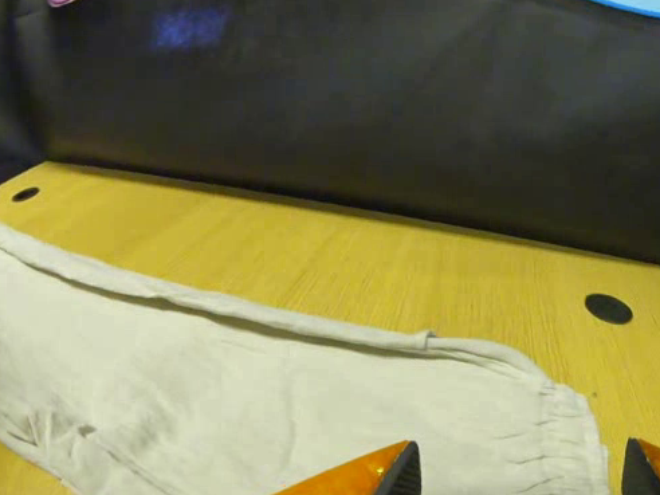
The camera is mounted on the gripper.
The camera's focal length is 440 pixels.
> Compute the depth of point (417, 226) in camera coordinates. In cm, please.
It's about 52.7 cm away.
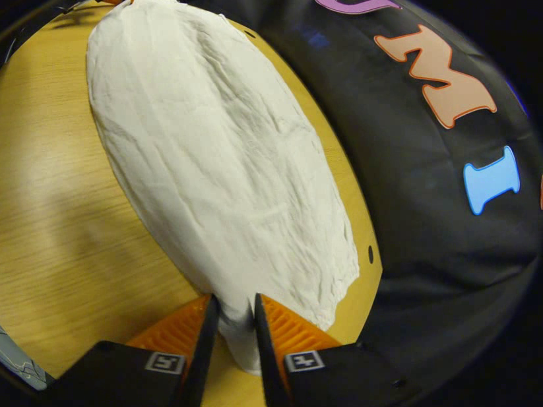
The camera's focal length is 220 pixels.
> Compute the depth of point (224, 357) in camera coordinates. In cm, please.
It's about 12.1 cm away.
